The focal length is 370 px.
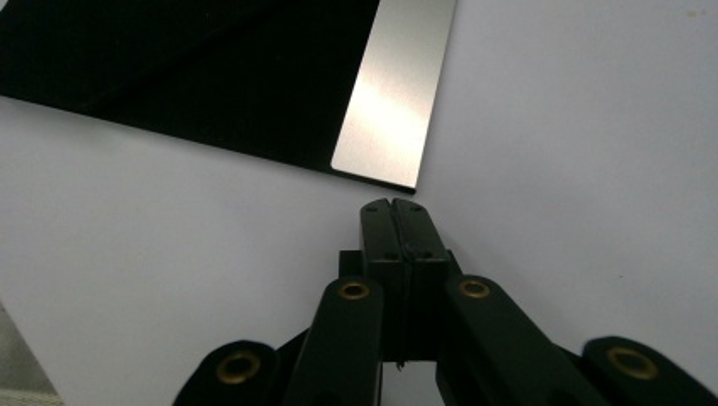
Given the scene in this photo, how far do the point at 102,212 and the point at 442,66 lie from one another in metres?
0.130

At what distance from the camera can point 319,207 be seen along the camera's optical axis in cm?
12.2

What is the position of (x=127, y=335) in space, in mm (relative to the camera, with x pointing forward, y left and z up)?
(110, 69, -40)

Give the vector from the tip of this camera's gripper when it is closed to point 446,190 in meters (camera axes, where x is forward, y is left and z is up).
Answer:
(0.012, -0.021, 0.011)

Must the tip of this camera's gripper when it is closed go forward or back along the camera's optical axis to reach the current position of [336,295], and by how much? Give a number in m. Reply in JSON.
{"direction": "back", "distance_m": 0.044}

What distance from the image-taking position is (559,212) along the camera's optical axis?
0.402 ft

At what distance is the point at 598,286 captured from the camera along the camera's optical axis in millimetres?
116

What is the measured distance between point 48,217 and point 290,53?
9.9 cm

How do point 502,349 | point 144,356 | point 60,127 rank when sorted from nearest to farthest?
point 502,349
point 144,356
point 60,127

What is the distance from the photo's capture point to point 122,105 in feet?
0.429

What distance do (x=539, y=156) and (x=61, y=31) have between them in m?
0.183

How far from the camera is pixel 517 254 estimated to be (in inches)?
4.66

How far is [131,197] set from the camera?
12.2 centimetres

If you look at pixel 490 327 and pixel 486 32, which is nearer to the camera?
pixel 490 327

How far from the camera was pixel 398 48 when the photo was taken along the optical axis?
0.460ft

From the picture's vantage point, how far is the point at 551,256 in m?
0.118

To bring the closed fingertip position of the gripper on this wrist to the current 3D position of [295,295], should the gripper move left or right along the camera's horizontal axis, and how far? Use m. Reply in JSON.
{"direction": "left", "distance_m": 0.028}

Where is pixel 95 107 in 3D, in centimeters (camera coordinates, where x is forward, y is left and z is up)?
(13.0, 9.4, 3.4)

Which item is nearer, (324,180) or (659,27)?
(324,180)

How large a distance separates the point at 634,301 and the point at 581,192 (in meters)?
0.038

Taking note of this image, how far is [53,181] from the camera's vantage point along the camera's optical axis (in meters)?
0.124

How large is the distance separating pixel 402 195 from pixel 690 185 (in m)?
0.100

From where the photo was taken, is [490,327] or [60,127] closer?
[490,327]

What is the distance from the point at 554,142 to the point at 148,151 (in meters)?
0.142

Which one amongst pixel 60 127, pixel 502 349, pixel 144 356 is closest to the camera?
pixel 502 349

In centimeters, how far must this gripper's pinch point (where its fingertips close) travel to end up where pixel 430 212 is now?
1.8

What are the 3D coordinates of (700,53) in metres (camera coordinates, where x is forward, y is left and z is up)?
(0.143, -0.133, 0.058)
